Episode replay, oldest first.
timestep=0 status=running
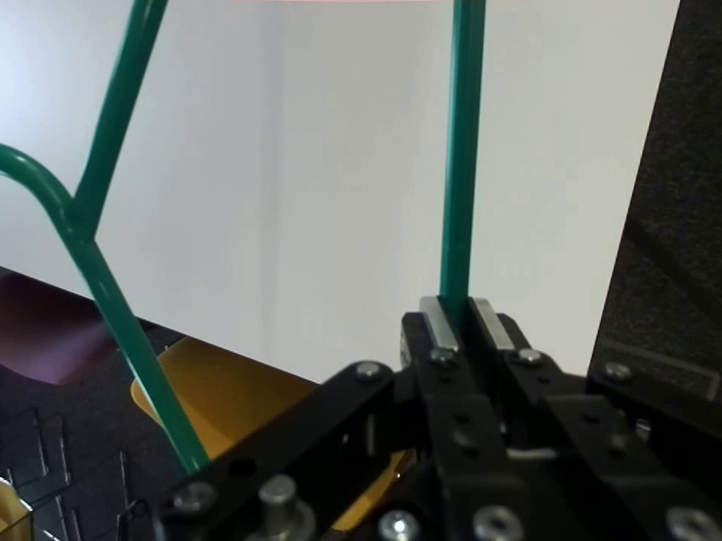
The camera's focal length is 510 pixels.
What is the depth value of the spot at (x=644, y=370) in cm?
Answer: 119.9
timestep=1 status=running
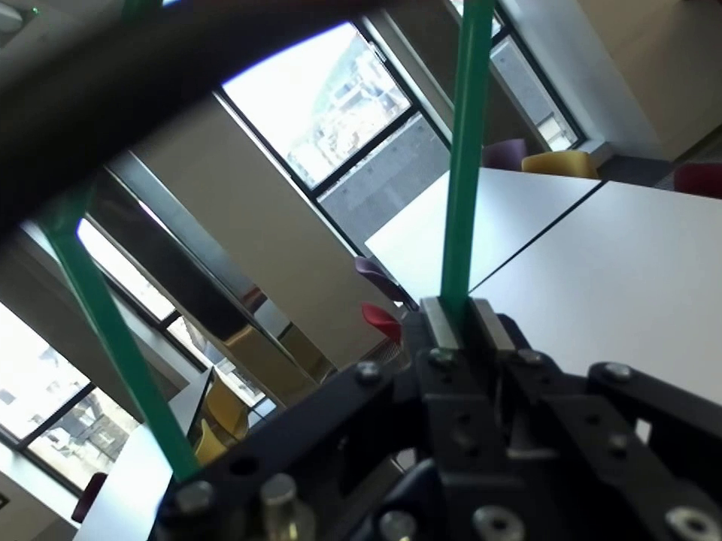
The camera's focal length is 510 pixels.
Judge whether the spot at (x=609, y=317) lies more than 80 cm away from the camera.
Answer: Yep.
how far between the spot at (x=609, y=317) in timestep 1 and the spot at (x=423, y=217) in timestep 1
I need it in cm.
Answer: 167.7
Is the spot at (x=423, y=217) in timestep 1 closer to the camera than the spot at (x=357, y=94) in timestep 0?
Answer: Nope.
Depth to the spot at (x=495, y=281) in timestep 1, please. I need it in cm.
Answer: 171.6
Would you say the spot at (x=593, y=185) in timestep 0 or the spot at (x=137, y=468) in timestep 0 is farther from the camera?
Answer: spot at (x=137, y=468) in timestep 0
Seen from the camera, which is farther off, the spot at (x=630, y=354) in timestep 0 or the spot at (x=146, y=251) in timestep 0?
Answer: spot at (x=630, y=354) in timestep 0
